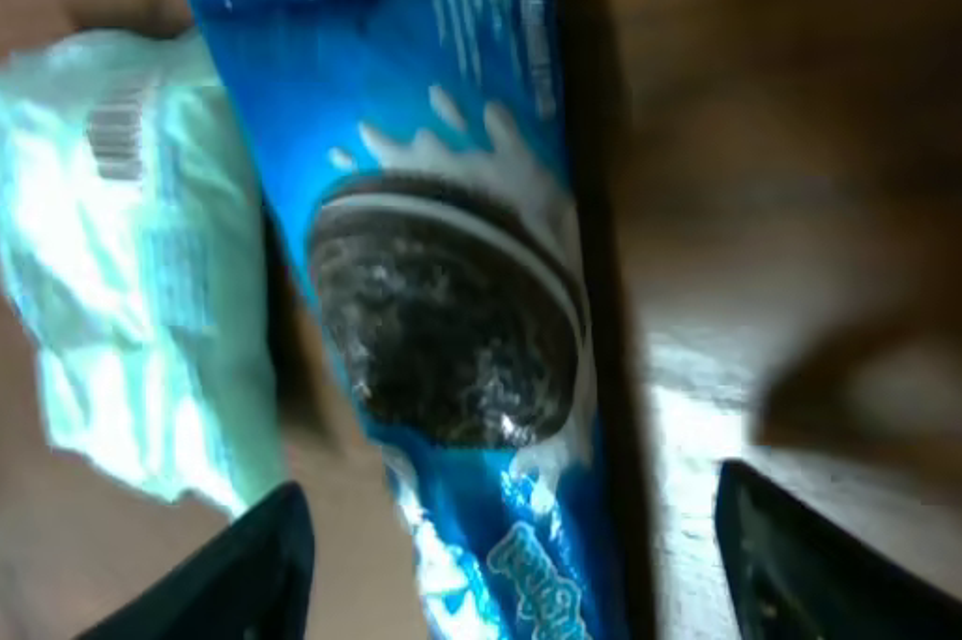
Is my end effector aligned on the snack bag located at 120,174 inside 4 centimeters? nope
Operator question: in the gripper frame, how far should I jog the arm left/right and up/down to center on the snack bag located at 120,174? 8.1 centimeters left; 4.2 centimeters up
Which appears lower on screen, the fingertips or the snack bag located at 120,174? the fingertips
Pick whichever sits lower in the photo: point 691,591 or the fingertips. point 691,591
